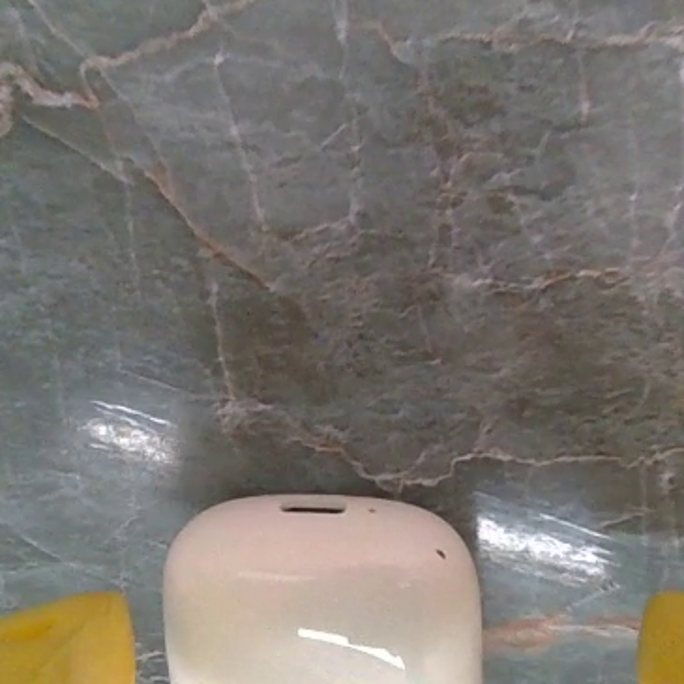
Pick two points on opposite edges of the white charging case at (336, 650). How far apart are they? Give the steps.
True size ≈ 4.4 cm
Endpoints: (167, 650), (482, 650)
Size in the image = 482 - 167 = 315 px
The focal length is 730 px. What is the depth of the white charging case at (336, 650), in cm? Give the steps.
Distance = focal length · true size / size in the image = 730 · 4.4 / 315 = 10.2 cm
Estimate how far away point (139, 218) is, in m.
0.101
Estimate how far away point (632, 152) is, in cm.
9.2
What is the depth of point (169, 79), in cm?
9.5
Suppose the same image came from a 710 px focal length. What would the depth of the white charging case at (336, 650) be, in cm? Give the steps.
Distance = focal length · true size / size in the image = 710 · 4.4 / 315 = 9.9 cm
